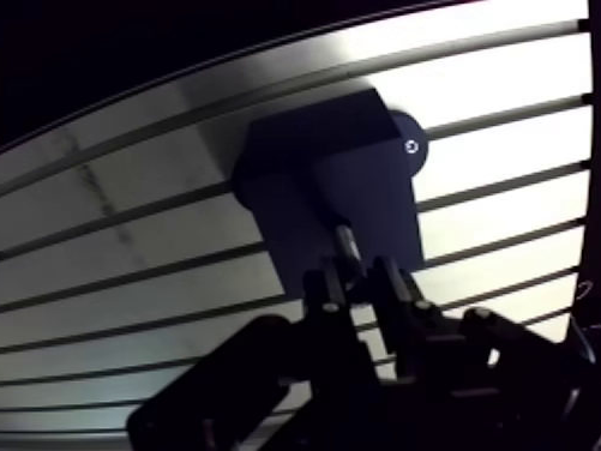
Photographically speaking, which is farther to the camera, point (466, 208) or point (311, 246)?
point (466, 208)

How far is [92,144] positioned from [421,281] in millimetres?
247

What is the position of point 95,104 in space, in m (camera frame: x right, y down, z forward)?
(-0.123, -0.074, 0.252)

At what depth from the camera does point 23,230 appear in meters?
0.294

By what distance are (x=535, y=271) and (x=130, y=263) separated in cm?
31.1

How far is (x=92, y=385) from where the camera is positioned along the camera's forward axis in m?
0.400

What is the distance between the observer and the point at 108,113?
0.818 ft

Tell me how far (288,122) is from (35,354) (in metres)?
0.333

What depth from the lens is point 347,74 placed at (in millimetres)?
249

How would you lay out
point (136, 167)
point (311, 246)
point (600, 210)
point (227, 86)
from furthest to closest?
point (600, 210) → point (136, 167) → point (227, 86) → point (311, 246)

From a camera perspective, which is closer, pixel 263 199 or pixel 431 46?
pixel 263 199

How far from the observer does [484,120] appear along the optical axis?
0.876 ft

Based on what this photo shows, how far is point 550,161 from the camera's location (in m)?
0.277

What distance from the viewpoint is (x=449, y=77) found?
0.806 ft

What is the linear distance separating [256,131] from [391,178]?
82 millimetres

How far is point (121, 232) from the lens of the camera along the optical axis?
0.979 feet

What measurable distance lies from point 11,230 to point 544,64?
1.249ft

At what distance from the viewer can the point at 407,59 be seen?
244mm

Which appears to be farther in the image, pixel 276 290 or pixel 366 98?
pixel 276 290

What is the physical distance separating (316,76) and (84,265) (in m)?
0.213

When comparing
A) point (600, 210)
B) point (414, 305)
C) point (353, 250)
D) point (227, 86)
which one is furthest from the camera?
point (600, 210)

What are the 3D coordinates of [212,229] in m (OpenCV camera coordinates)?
(-0.057, 0.003, 0.299)

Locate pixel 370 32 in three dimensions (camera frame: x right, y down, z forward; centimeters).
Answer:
(3.8, -10.4, 23.1)
